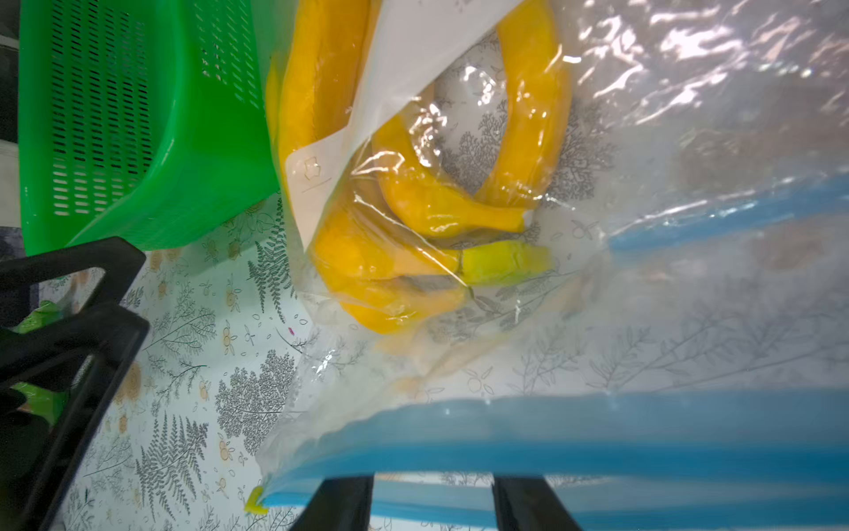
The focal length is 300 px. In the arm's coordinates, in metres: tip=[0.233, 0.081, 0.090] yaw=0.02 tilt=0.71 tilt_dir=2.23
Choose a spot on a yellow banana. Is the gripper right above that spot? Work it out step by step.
Yellow banana: pixel (517, 183)
Going straight down, the gripper lands at: (495, 376)
Gap right in the image: about 0.017 m
Gap up in the image: about 0.096 m
Image right, in the arm's axes = (cos(yaw), sin(yaw)) = (cos(0.02), sin(0.02)) = (1.000, 0.020)
Image up, in the arm's axes = (-sin(yaw), cos(yaw)) = (-0.020, 1.000)
Move = gap right * image right + gap up * image up = 0.017 * (1.000, 0.020) + 0.096 * (-0.020, 1.000) = (0.015, 0.096) m
Goal = tip + move = (0.233, 0.081) + (0.015, 0.096) = (0.248, 0.177) m
Distance to move = sqrt(0.015^2 + 0.096^2) = 0.097 m
Lined up (within 0.02 m)? 0.097 >= 0.02, so no
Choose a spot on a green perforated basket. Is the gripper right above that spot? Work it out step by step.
Green perforated basket: pixel (101, 131)
Going straight down, the gripper lands at: (495, 376)
Gap right in the image: about -0.395 m
Gap up in the image: about 0.198 m
Image right, in the arm's axes = (cos(yaw), sin(yaw)) = (cos(0.02), sin(0.02)) = (1.000, 0.020)
Image up, in the arm's axes = (-sin(yaw), cos(yaw)) = (-0.020, 1.000)
Move = gap right * image right + gap up * image up = -0.395 * (1.000, 0.020) + 0.198 * (-0.020, 1.000) = (-0.399, 0.190) m
Goal = tip + move = (0.233, 0.081) + (-0.399, 0.190) = (-0.166, 0.271) m
Distance to move = sqrt((-0.399)^2 + 0.190^2) = 0.442 m
Lined up (within 0.02 m)? 0.442 >= 0.02, so no
